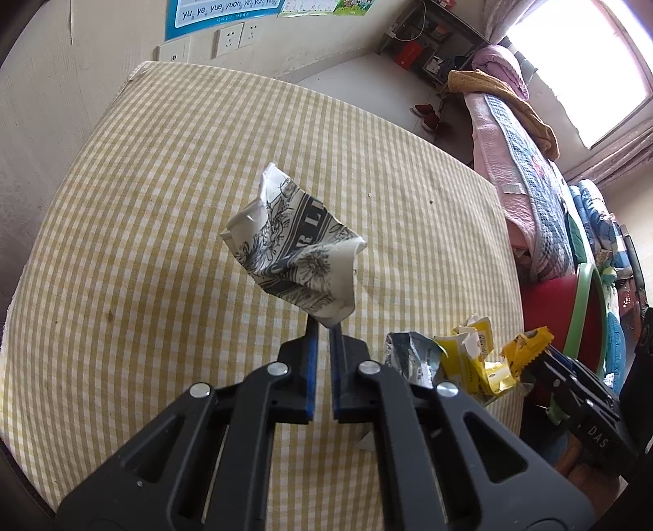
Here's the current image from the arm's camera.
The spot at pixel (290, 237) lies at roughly 4 in from the camera.
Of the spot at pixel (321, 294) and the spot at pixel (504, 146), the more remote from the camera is the spot at pixel (504, 146).
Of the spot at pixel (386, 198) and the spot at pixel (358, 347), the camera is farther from the spot at pixel (386, 198).
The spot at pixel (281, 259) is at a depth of 4 in.
